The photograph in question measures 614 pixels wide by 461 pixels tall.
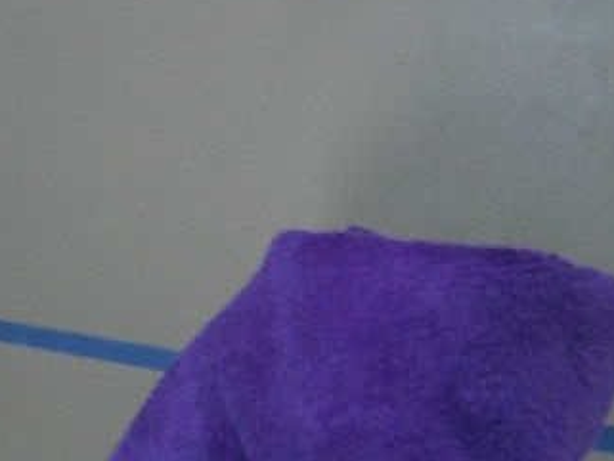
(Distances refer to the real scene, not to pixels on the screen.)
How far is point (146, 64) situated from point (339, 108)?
0.103 meters

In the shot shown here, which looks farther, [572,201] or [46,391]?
[46,391]

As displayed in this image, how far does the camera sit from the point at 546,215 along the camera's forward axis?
1.189 feet

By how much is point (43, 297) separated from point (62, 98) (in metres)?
0.101

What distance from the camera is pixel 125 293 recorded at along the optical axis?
406 mm

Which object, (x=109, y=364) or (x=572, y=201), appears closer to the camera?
(x=572, y=201)

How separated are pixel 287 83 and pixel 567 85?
124 millimetres

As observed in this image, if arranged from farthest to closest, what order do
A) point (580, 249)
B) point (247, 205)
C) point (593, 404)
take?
point (247, 205) > point (580, 249) > point (593, 404)

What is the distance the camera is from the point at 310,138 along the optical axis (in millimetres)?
398

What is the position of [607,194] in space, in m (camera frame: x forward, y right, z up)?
(0.357, 0.121, 0.015)

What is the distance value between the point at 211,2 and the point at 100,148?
9.0 cm

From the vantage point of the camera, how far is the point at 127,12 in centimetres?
44.2

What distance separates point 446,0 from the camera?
395mm

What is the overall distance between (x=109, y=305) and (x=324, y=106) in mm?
134

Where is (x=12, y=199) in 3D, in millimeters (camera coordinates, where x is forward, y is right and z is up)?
(434, -146, 15)

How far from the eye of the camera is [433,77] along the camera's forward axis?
389 mm

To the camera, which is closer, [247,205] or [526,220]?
[526,220]

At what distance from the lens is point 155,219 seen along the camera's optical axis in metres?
0.410

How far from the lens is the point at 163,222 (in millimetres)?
409

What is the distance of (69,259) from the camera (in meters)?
0.418

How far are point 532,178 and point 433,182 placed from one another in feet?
0.134

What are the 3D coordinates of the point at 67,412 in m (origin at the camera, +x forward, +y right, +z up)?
(0.400, -0.107, -0.082)

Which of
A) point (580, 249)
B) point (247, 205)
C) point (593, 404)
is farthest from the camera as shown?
point (247, 205)
